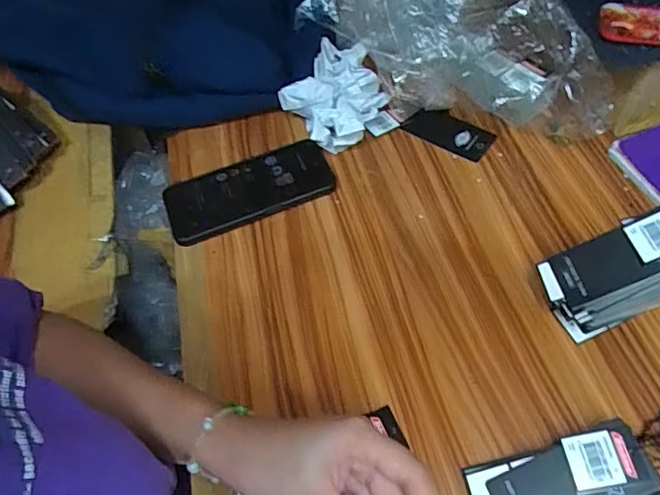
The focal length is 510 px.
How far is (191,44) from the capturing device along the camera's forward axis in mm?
620

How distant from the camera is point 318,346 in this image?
44.6cm

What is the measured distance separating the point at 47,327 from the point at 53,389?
0.418ft

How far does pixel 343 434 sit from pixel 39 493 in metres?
0.140

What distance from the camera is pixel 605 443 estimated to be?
345 millimetres

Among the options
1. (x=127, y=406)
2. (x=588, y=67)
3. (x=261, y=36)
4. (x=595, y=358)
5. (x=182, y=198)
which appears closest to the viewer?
(x=127, y=406)

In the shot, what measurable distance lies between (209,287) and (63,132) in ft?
0.940

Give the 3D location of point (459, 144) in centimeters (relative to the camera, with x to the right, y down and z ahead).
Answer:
(14.6, -11.5, 56.0)

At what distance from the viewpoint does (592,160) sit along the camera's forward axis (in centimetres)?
52.1

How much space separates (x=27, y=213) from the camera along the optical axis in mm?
562

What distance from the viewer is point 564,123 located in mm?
520

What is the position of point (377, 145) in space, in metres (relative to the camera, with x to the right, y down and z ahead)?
(0.054, -0.114, 0.570)

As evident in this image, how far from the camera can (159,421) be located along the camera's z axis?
31.9 centimetres

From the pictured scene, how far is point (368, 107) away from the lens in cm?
57.2

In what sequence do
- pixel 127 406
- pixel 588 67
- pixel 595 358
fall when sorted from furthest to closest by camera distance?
pixel 588 67 > pixel 595 358 > pixel 127 406

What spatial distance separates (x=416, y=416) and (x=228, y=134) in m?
0.405

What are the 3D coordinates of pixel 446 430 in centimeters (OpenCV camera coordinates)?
(9.0, 14.1, 38.8)

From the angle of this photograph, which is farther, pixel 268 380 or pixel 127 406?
pixel 268 380

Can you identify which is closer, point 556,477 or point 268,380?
point 556,477

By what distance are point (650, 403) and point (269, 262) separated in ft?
1.132

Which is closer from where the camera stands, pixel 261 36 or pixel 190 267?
pixel 190 267

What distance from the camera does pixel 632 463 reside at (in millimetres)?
336

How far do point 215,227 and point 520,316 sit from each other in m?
0.300
